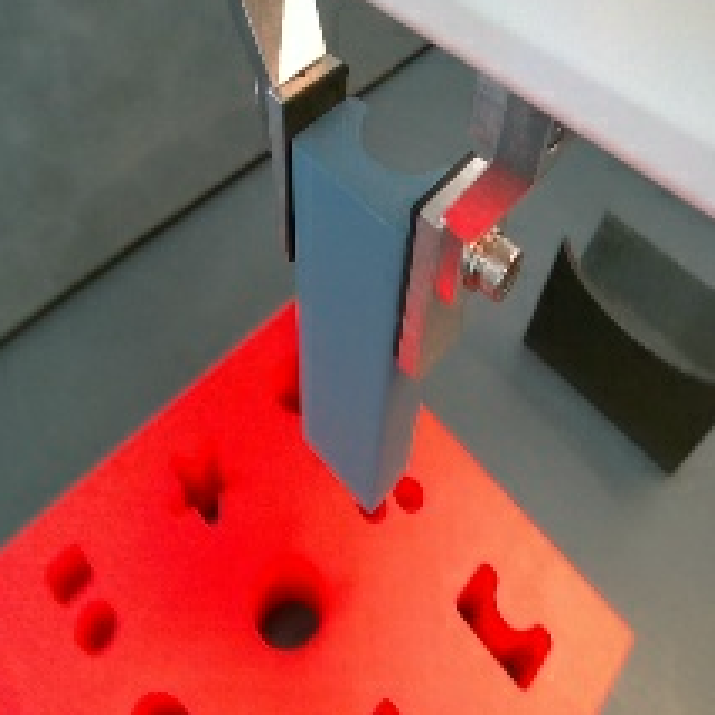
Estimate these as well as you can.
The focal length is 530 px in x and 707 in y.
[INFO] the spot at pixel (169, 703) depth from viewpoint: 22 cm
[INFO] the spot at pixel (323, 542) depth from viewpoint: 25 cm
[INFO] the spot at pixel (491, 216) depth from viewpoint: 11 cm
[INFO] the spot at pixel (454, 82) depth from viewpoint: 56 cm
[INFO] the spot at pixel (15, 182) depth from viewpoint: 35 cm
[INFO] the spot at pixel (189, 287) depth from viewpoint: 39 cm
